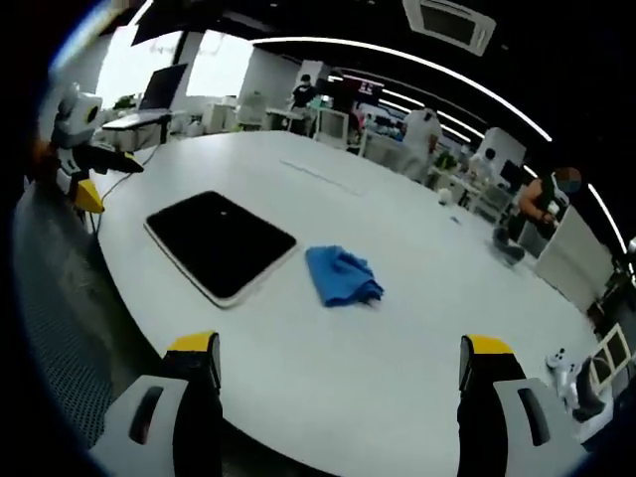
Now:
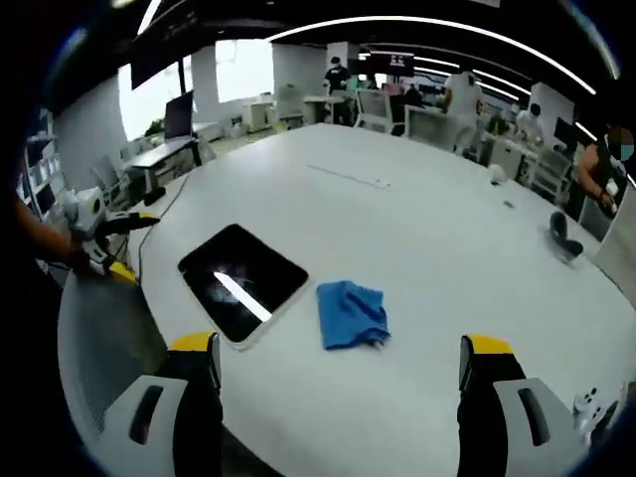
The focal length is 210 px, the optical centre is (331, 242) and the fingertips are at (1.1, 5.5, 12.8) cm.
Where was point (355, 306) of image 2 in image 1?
[348, 266]
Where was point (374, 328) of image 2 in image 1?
[372, 281]
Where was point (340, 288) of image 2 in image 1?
[330, 252]
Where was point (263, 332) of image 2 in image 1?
[252, 290]
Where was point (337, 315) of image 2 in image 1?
[330, 273]
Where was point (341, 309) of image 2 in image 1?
[333, 269]
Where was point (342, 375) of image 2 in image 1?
[342, 329]
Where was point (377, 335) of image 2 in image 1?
[375, 288]
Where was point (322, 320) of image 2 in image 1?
[315, 278]
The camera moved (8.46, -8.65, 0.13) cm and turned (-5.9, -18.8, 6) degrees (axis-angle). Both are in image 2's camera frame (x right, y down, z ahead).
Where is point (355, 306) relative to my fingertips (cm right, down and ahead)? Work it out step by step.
Match in image 1: (348, 266)
Lens distortion: small
Corrected for the turn = (348, 266) rotated by (5.9, 18.8, -6) degrees = (423, 239)
Parallax in x = 423 - 355 = 68 px
Pixels from centre = 423 - 331 = 92 px
Depth = (focal length × move right - pixels from centre × move ahead) / parallax = (210 × 8.46 - 92 × 0.13) / 68 = (1776.6 - 11.96) / 68 = 1764.64 / 68 = 26.0 cm
Right of the camera ≈ 3.1 cm
Down from the camera ≈ 8.3 cm
Offset = (right, down, depth) - fingertips = (3.1, 8.3, 26.0) - (1.1, 5.5, 12.8) = (2.0, 2.8, 13.2) cm
If I closed now, would that point be between the fingertips? no
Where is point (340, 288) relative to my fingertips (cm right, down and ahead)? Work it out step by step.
Match in image 1: (330, 252)
Lens distortion: small
Corrected for the turn = (330, 252) rotated by (5.9, 18.8, -6) degrees = (401, 226)
Parallax in y = 226 - 288 = -62 px
Pixels from centre = 226 - 242 = -16 px
Depth = (focal length × move down - pixels from centre × move ahead) / parallax = (210 × (-8.65) - (-16) × 0.13) / (-62) = (-1816.5 - (-2.08)) / (-62) = -1814.42 / (-62) = 29.3 cm
Right of the camera ≈ 1.3 cm
Down from the camera ≈ 6.6 cm
Offset = (right, down, depth) - fingertips = (1.3, 6.6, 29.3) - (1.1, 5.5, 12.8) = (0.2, 1.1, 16.5) cm
If I closed now, would that point be between the fingertips? no
